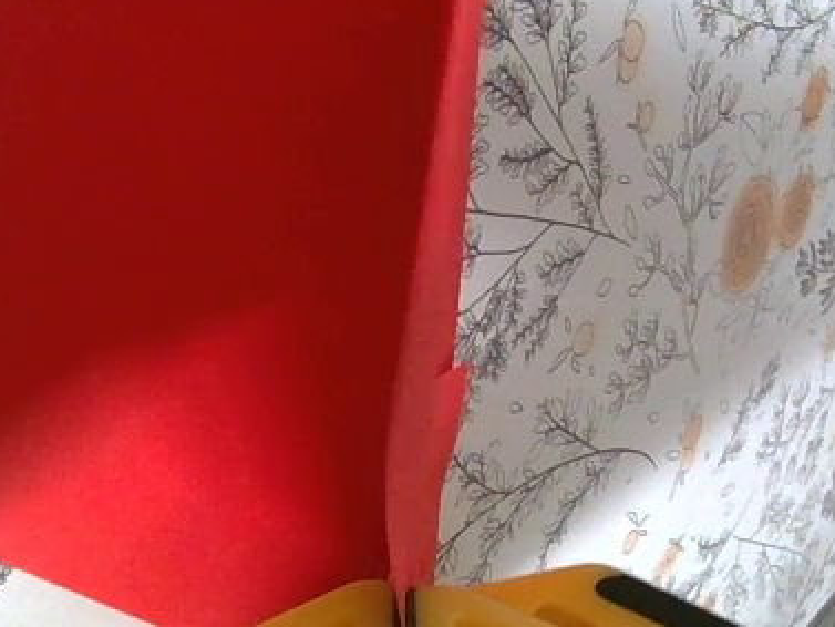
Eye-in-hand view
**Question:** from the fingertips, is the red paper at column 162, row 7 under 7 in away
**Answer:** Yes.

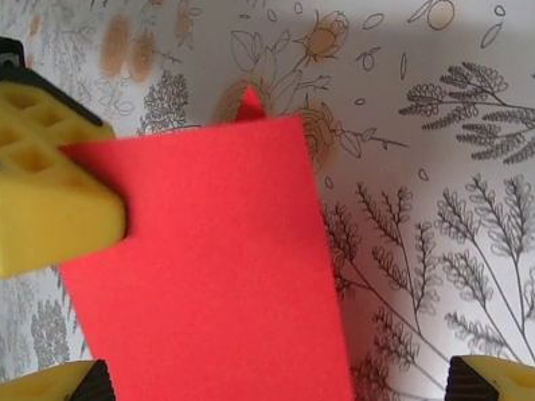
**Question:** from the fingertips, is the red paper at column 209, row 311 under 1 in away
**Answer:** No.

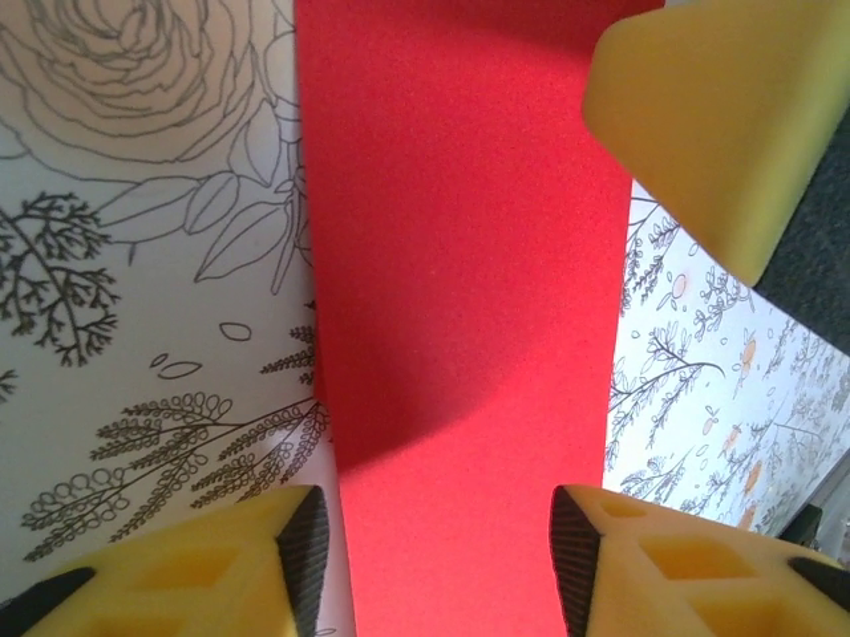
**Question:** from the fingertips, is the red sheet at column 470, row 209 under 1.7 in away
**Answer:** No.

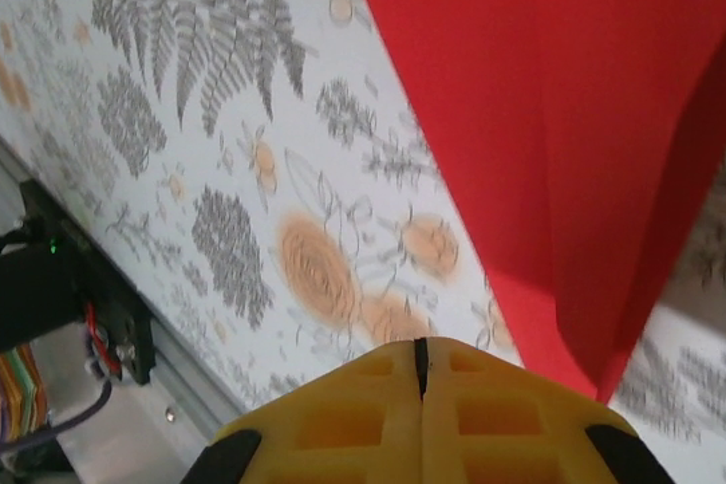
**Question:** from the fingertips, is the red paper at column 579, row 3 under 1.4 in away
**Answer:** No.

